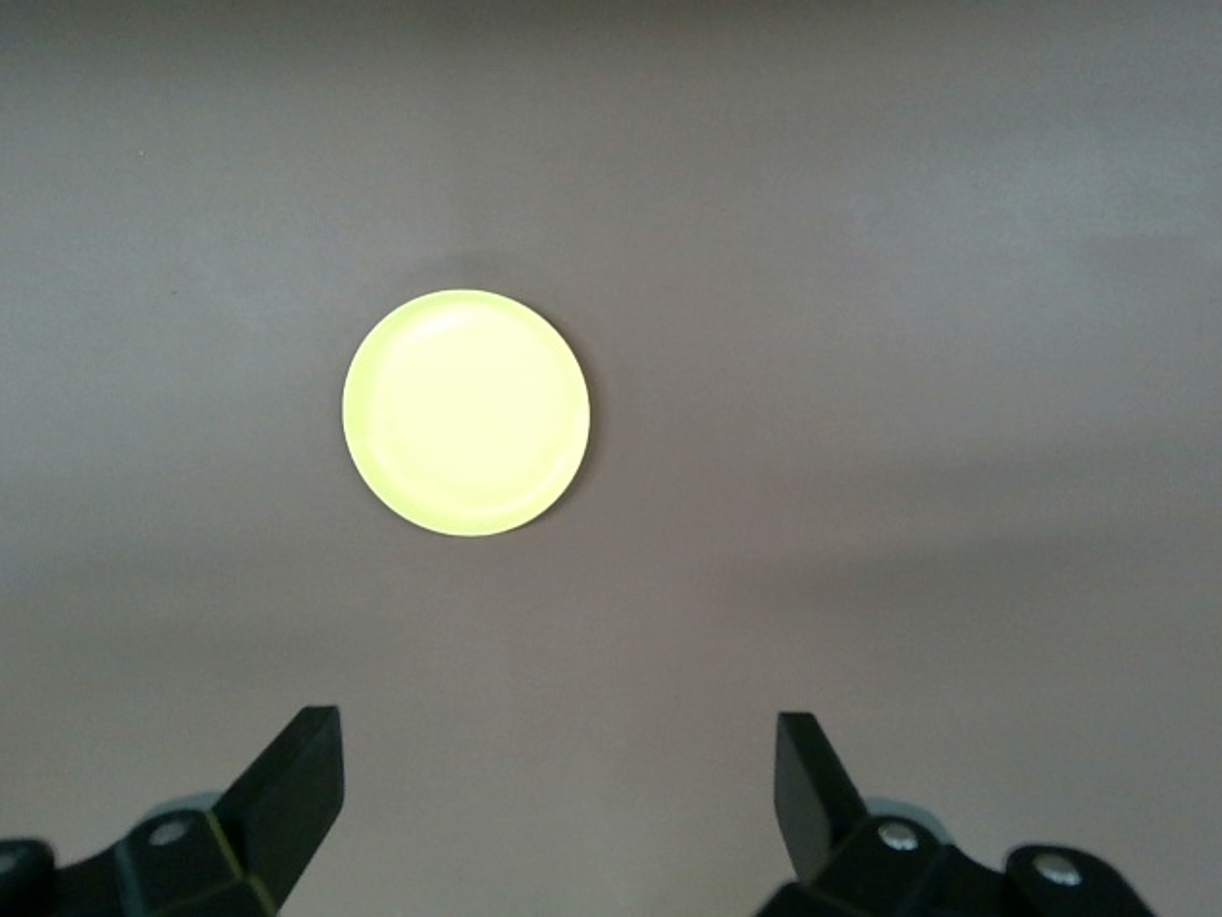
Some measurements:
Input: Find the true width of the yellow plate. (Unit: centimetres) Roughly is fine.
Output: 18 centimeters.
Input: Need depth of the yellow plate from the camera. (Unit: centimetres) Roughly is fine.
Output: 56 centimeters.
